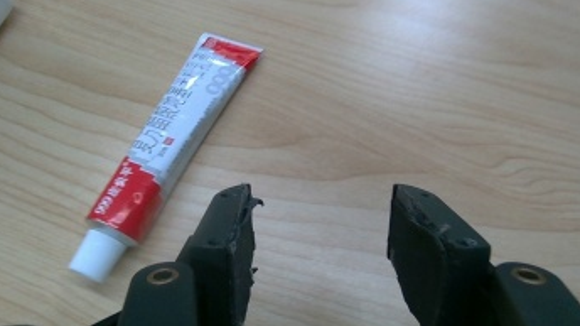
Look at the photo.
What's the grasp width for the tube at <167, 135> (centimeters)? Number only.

2.3

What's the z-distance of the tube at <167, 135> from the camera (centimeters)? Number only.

15.2

